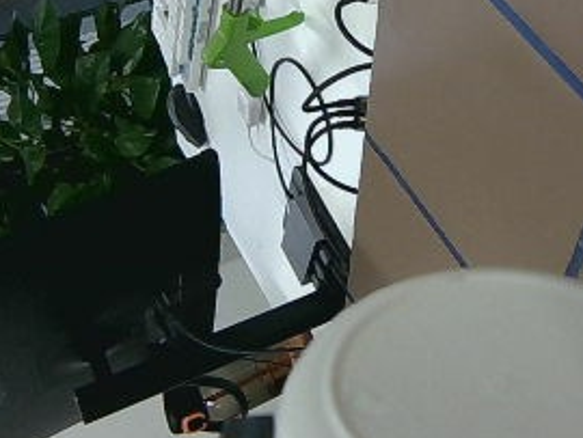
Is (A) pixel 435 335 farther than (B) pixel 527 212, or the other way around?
(B) pixel 527 212

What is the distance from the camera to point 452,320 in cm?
13.8

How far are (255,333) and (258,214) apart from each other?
0.27 meters

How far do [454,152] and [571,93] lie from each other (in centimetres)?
16.0

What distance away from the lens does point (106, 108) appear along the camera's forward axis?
2.87 metres

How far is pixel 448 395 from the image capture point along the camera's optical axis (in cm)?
12.7

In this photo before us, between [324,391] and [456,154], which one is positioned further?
[456,154]

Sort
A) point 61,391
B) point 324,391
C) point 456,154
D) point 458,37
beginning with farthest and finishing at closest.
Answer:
point 61,391
point 456,154
point 458,37
point 324,391

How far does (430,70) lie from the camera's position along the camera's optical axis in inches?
26.37

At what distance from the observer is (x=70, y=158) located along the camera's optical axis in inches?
113.02

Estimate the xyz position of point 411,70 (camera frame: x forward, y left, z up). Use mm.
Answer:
(698, -84, 105)

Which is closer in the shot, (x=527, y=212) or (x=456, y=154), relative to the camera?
(x=527, y=212)

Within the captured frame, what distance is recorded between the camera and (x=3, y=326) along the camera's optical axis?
1.05m

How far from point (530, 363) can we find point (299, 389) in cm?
3.0

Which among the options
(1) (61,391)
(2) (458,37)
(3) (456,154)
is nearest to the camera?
(2) (458,37)

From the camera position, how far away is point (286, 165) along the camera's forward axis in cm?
125.0

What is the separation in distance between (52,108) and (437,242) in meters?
2.25

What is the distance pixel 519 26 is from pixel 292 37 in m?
0.56

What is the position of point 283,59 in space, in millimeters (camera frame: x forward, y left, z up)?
(1122, 9, 179)

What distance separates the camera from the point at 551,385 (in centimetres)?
12.6

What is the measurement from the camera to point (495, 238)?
68.1 cm

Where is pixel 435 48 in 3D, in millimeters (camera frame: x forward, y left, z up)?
(652, -95, 113)
